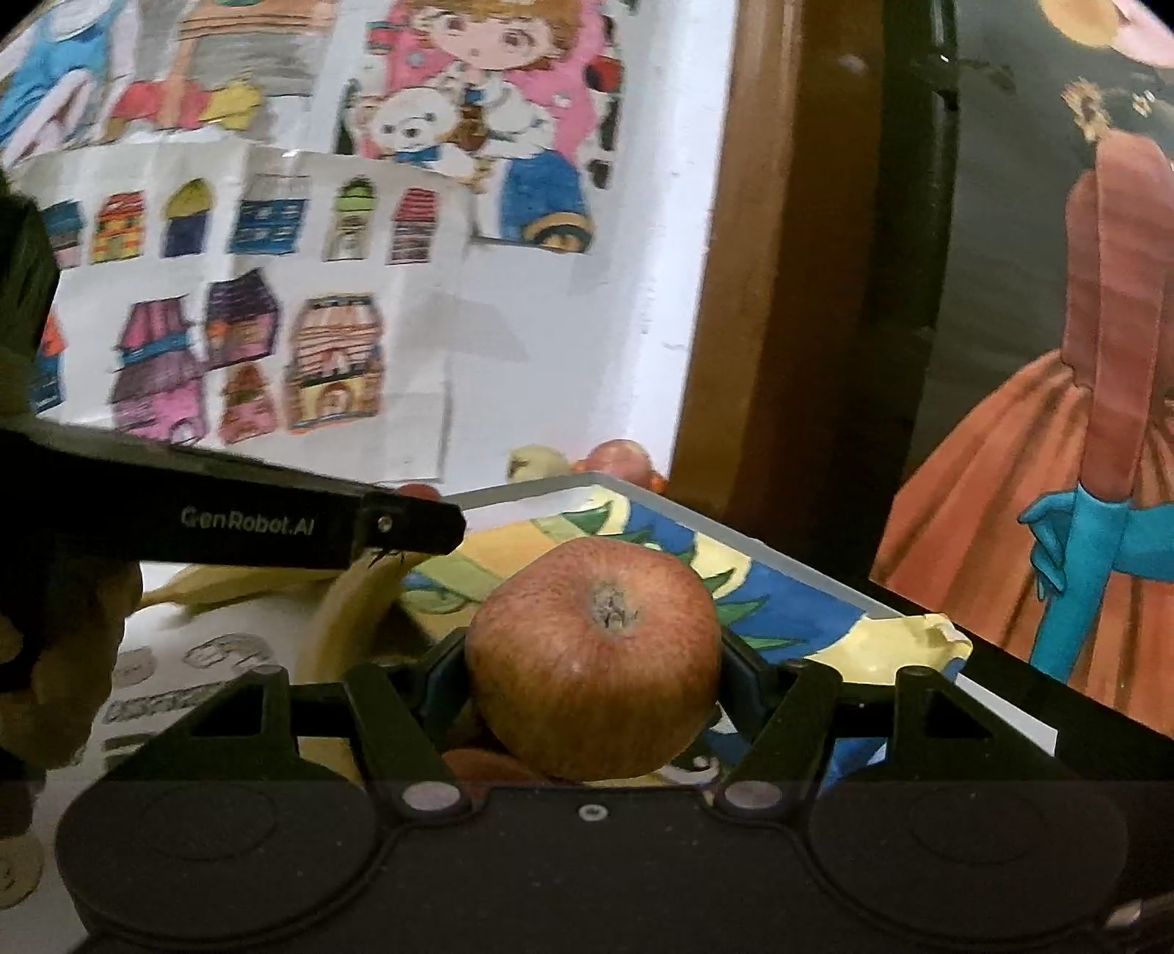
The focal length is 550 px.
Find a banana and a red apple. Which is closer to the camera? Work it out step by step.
Banana: at (197, 588), depth ≈ 27.0 cm
Red apple: at (593, 657), depth ≈ 10.3 cm
Compare the depths: 10.3 < 27.0
Closer: red apple
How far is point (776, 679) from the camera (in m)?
0.098
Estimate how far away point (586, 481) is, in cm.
50.8
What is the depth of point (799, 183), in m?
0.424
